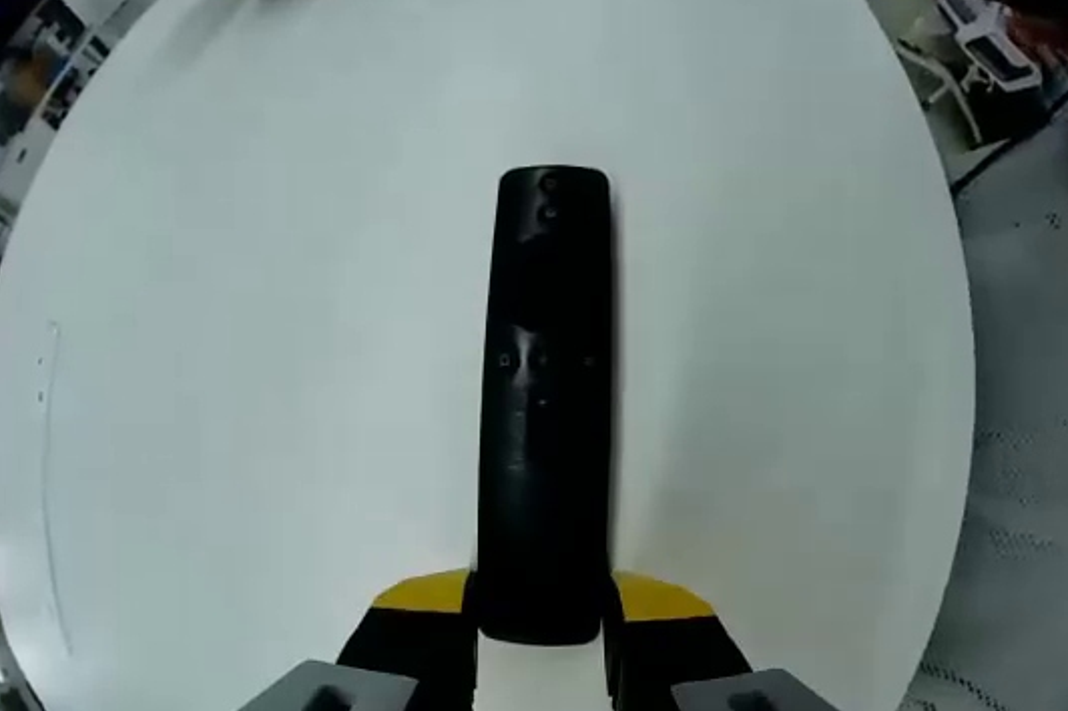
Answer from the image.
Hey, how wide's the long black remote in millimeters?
Roughly 37 millimeters.
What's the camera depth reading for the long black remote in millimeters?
Roughly 106 millimeters.
